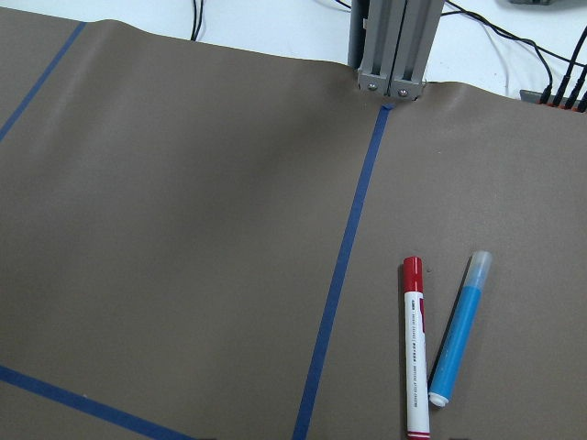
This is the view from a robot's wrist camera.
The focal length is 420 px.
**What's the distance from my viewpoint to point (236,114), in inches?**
17.9 in

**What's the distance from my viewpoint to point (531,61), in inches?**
23.8 in

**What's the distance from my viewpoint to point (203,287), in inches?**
14.7 in

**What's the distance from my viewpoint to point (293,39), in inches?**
25.4 in

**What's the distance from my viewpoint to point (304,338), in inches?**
13.7 in

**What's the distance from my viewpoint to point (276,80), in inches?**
18.7 in

